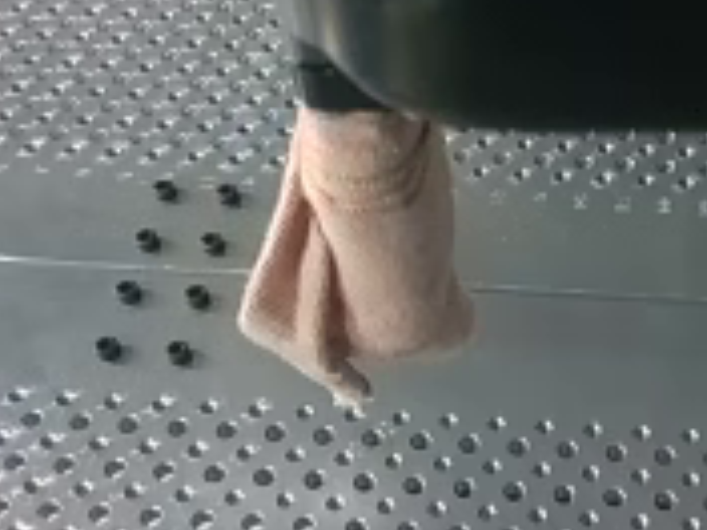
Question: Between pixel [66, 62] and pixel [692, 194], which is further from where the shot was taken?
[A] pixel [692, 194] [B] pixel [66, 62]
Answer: [B] pixel [66, 62]

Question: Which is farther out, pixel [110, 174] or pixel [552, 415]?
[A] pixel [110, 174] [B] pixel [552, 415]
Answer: [A] pixel [110, 174]

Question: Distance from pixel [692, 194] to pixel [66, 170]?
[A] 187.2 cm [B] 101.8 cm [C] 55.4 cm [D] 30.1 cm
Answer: [D] 30.1 cm

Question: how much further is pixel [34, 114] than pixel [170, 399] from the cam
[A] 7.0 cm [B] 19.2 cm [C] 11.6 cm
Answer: [C] 11.6 cm

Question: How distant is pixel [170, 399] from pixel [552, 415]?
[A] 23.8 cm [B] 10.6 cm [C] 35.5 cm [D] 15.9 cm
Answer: [D] 15.9 cm

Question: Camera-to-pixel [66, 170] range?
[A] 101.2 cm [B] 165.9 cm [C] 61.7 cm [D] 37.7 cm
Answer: [C] 61.7 cm

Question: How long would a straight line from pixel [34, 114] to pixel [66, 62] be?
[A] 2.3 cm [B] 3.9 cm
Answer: [B] 3.9 cm

